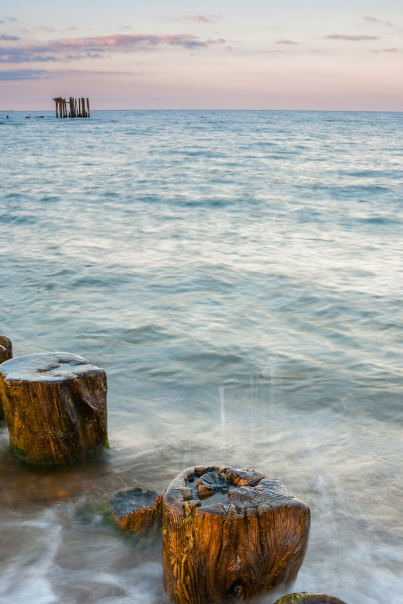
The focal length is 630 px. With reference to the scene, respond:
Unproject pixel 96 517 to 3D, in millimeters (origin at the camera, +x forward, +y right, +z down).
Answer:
(3788, -645, 1327)

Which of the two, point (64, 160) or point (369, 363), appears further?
point (64, 160)

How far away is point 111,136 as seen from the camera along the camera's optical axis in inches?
2448

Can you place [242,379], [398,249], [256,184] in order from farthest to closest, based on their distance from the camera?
[256,184] → [398,249] → [242,379]

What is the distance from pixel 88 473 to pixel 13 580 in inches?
42.7

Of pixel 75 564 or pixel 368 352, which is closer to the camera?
pixel 75 564

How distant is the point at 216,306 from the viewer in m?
9.20

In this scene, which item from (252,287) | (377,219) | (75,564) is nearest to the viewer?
(75,564)

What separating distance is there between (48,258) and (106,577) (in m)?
9.20

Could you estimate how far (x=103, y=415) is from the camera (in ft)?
14.3

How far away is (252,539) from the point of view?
270 centimetres

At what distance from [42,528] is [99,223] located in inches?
507

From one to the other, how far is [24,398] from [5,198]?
1719cm

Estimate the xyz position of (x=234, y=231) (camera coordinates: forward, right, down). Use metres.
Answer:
(15.49, 0.82, -1.70)

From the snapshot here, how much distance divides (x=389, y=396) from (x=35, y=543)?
3810mm

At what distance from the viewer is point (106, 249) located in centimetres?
1291

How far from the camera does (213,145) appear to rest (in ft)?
167

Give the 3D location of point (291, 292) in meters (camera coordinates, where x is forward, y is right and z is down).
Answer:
(9.87, 1.41, -0.14)

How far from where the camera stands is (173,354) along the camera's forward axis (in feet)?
23.8

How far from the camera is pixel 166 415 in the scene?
5625 millimetres

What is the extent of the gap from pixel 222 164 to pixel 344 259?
2270cm

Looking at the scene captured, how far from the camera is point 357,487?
4403 mm

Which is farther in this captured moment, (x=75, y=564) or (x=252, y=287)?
(x=252, y=287)
